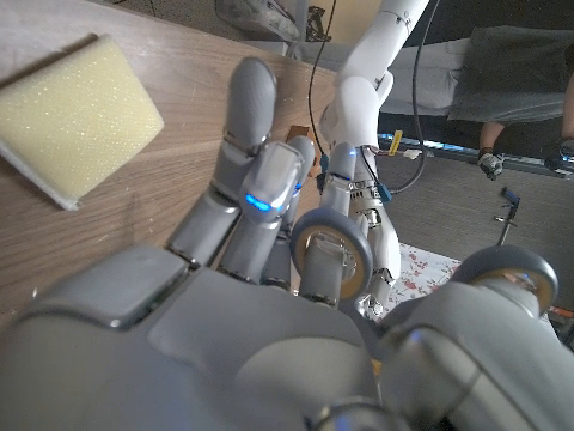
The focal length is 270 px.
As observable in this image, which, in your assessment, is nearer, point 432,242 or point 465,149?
point 465,149

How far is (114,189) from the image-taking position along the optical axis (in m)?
0.251

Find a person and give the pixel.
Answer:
[537,84]

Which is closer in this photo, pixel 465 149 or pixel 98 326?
pixel 98 326

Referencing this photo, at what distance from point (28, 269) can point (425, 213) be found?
2.166 meters

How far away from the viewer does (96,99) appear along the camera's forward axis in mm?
213

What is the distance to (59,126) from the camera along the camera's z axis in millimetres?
198

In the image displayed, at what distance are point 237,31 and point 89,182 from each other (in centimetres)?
152.7

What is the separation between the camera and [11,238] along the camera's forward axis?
0.196 meters

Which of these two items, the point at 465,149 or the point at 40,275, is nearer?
the point at 40,275

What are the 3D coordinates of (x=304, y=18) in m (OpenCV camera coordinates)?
(0.103, -1.015, 1.518)

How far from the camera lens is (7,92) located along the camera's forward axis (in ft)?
0.568

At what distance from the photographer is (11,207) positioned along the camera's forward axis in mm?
193

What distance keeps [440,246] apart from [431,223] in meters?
0.186

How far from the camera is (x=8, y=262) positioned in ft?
0.648

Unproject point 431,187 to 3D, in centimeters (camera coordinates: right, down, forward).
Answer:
(107.0, -19.1, 191.3)

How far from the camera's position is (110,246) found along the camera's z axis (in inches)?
10.19

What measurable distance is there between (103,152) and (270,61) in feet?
0.960
